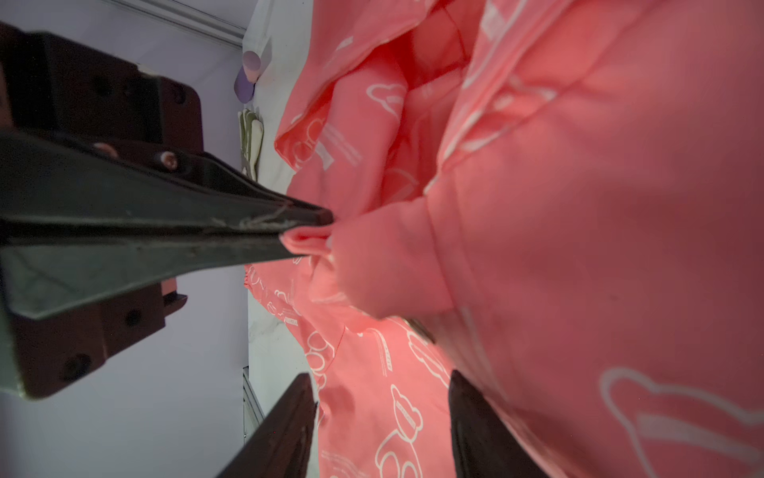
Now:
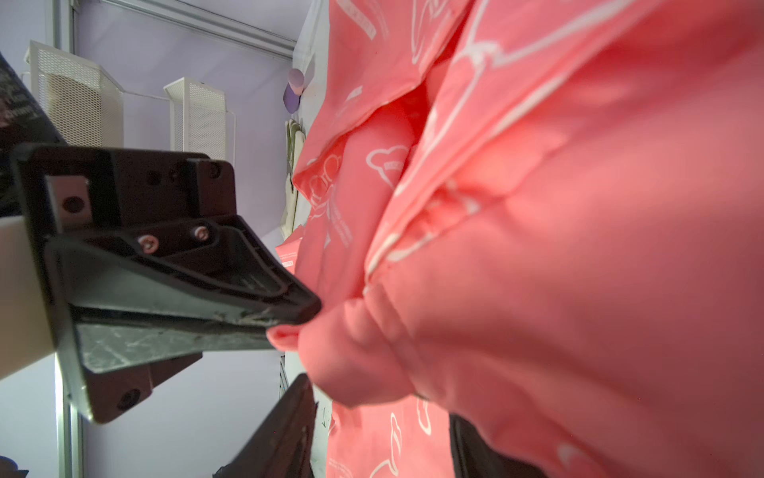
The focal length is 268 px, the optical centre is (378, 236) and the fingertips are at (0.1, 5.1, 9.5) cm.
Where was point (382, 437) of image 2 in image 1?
[382, 411]
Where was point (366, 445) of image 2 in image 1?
[363, 425]
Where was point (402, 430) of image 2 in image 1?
[408, 393]
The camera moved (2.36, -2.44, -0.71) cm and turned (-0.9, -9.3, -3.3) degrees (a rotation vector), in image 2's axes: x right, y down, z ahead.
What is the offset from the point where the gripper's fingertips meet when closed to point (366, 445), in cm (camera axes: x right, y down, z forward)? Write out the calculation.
Match in image 1: (363, 425)
Lens distortion: small
With the camera's turn undone = (363, 425) rotated by (0.9, 9.3, 3.3) degrees = (396, 419)
Parallax in x = 396 - 366 = 30 px
Pixels from centre = 396 - 378 = 18 px
Depth = (focal length * move right - pixels from centre * move ahead) / parallax = (268 * 2.36 - 18 * (-0.71)) / 30 = (632.48 - (-12.78)) / 30 = 645.26 / 30 = 21.5 cm
Right of the camera ~ -1.0 cm
Down from the camera ~ 15.7 cm
Offset = (right, down, depth) - fingertips = (-1.0, 15.7, 21.5) - (0.1, 5.1, 9.5) = (-1.1, 10.6, 12.0) cm
Between the fingers? no
